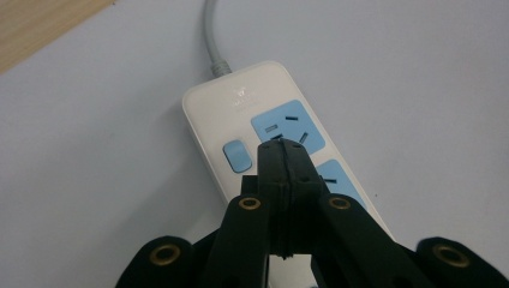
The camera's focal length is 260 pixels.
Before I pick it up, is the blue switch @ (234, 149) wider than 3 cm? No.
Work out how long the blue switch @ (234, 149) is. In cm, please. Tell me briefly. That's around 1.7 cm.
